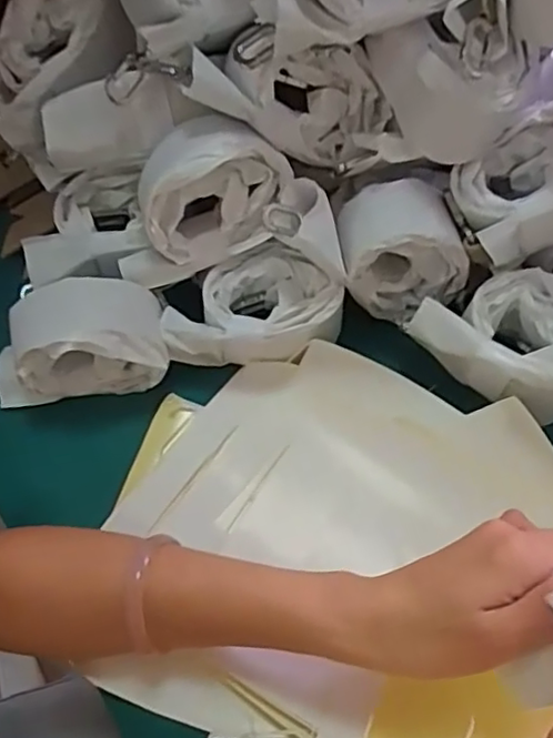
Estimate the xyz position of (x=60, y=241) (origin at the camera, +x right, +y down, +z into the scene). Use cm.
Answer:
(-14.4, -8.2, 45.9)

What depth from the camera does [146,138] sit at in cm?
42.8

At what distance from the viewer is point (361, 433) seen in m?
0.41

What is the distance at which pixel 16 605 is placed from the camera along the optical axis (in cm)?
32.6

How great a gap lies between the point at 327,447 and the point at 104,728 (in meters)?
0.25

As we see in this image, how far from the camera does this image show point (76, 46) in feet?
1.44

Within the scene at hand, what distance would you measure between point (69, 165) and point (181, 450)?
19.8 centimetres

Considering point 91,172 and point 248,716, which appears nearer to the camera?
point 248,716

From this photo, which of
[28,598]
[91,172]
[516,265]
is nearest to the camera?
[28,598]

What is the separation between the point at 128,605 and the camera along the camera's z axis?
0.32 m

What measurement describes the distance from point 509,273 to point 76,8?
32.2 centimetres

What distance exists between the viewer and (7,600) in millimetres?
326

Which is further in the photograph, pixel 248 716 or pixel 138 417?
pixel 138 417

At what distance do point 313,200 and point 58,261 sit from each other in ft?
0.60

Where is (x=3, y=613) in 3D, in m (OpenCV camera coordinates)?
(-0.141, 0.126, 0.328)

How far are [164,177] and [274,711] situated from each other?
0.30 metres

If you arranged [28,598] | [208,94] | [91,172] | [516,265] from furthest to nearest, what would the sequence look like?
[91,172], [516,265], [208,94], [28,598]

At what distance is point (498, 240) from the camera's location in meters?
0.40

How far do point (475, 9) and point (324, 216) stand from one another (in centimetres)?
12.1

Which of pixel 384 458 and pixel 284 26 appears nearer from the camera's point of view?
pixel 284 26

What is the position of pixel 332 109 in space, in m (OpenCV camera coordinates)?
(0.033, -0.151, 0.420)

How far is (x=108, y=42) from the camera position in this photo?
1.428 ft

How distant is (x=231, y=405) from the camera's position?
43.6cm
